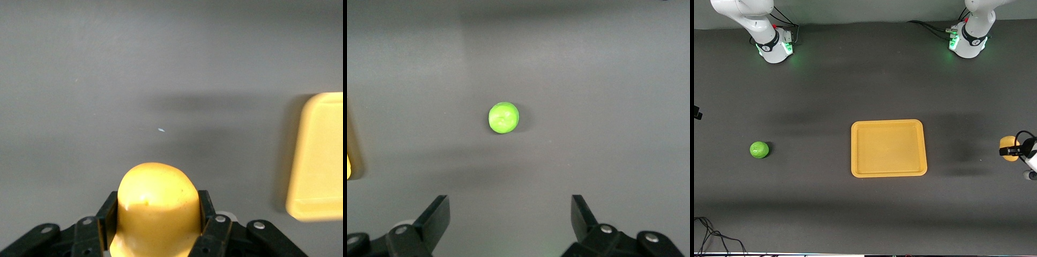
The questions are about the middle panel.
(1) width check, the apple at (503,118) vs 4.4 inches: is it wider
Solution: no
(2) Need depth of the apple at (503,118) from the camera. (Unit: inches)
Solution: about 19.1 inches
